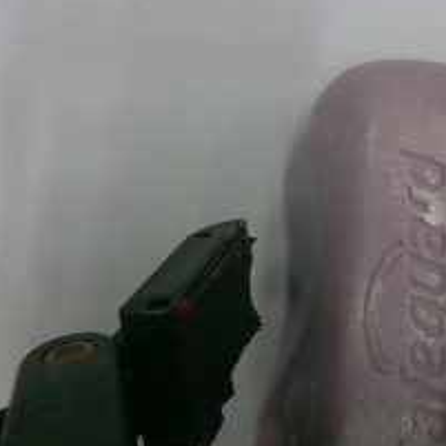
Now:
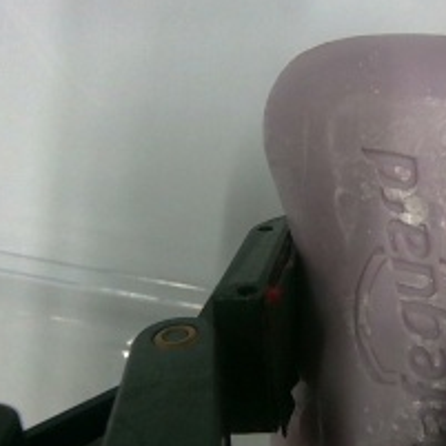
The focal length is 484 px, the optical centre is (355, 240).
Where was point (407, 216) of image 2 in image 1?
moved
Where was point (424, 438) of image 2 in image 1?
moved
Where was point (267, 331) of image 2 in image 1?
on the gripper
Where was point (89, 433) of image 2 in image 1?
on the gripper
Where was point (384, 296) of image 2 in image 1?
moved
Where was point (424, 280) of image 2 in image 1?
moved
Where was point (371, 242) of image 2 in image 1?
moved
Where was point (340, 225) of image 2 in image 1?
moved
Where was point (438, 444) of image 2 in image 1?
moved
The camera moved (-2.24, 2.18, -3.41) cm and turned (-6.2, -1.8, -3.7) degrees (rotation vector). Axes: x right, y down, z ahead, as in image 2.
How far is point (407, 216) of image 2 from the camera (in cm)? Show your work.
Same point in image 1: it moved, so can't triangulate
Estimated depth ≈ 6.7 cm
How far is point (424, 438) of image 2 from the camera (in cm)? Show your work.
Same point in image 1: it moved, so can't triangulate
Estimated depth ≈ 7.0 cm
